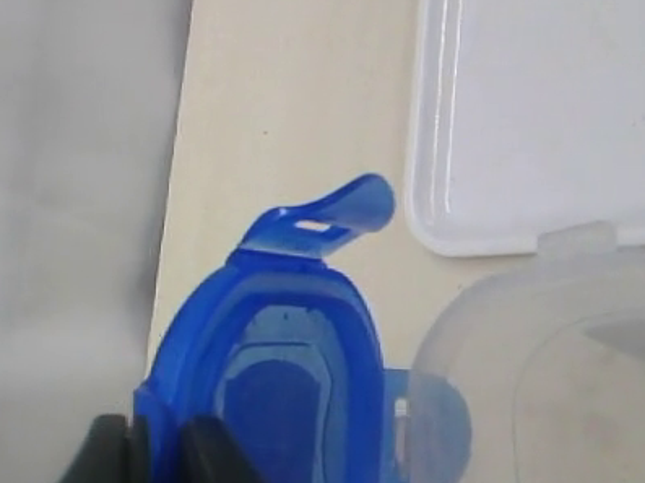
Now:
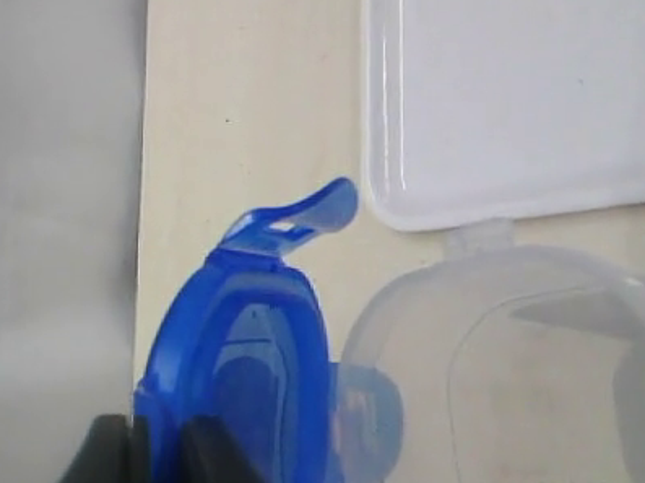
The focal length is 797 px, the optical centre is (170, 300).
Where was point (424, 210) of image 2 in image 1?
[472, 233]
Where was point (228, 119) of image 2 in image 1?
[266, 131]
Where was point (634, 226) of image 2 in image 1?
out of view
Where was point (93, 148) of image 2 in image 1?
[124, 151]
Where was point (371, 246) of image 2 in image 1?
[410, 266]
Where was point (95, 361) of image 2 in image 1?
[106, 366]
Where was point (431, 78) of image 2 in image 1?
[487, 101]
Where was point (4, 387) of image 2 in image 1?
[13, 383]
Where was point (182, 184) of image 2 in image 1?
[212, 193]
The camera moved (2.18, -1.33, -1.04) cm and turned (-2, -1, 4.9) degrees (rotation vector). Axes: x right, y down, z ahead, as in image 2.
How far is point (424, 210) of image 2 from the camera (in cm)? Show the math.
Same point in image 1: (472, 233)
Lens distortion: small
Corrected for the turn = (472, 233) rotated by (2, 1, -4.9) degrees = (481, 178)
Shift in x = 481 - 424 = 57 px
Pixels from centre = 481 - 170 = 311 px
Depth = (focal length * move right - pixels from centre * move ahead) / shift = (797 * 2.18 - 311 * (-1.04)) / 57 = (1737.46 - (-323.44)) / 57 = 2060.9 / 57 = 36.2 cm
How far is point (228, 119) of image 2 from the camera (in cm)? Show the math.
Same point in image 1: (266, 131)
Lens distortion: small
Corrected for the turn = (266, 131) rotated by (2, 1, -4.9) degrees = (265, 93)
Shift in x = 265 - 228 = 37 px
Pixels from centre = 265 - 170 = 95 px
Depth = (focal length * move right - pixels from centre * move ahead) / shift = (797 * 2.18 - 95 * (-1.04)) / 37 = (1737.46 - (-98.8)) / 37 = 1836.26 / 37 = 49.6 cm
